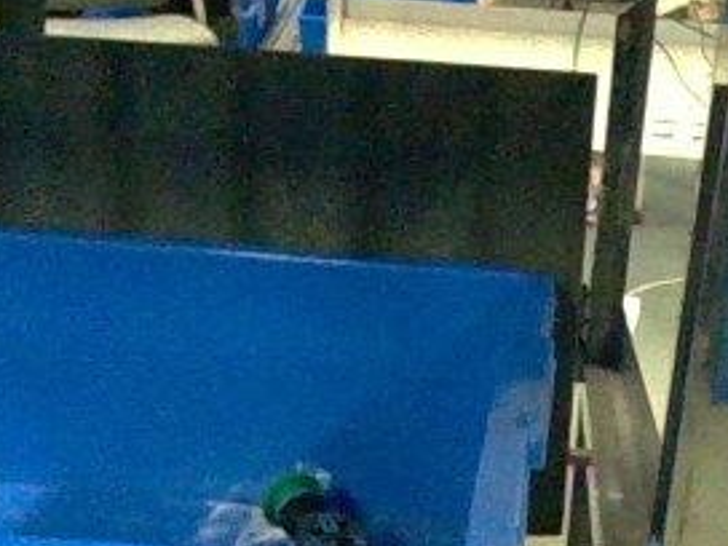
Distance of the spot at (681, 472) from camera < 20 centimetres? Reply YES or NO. NO.
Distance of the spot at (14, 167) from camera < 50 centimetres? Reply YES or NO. NO.
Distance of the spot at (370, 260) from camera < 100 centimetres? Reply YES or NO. YES.
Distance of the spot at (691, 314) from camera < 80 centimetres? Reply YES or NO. YES.
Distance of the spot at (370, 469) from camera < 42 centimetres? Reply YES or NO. NO.
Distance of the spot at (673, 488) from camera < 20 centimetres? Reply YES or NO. NO.
